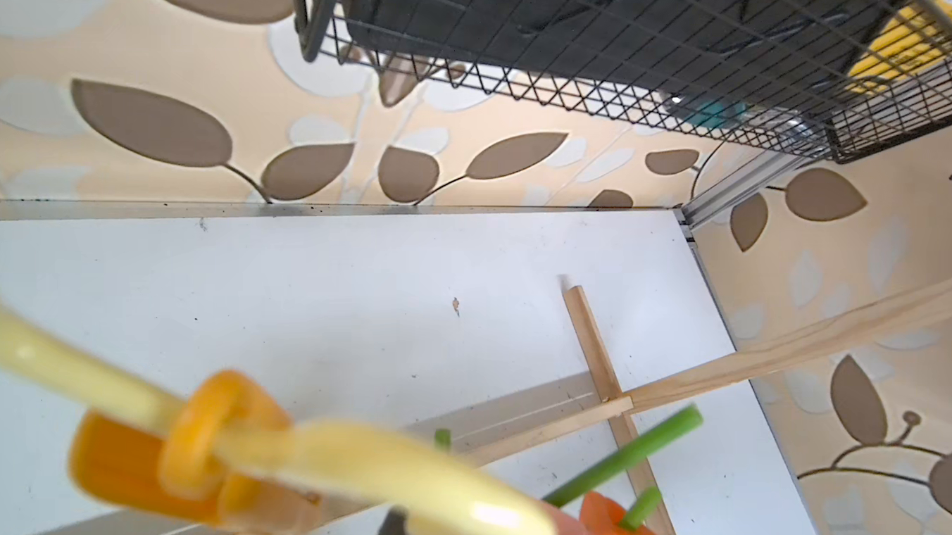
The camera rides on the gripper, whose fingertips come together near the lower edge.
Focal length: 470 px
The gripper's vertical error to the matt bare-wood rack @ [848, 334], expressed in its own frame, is 0.112 m down.
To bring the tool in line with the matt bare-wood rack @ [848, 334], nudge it right.
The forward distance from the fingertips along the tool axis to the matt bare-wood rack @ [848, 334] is 0.227 m.
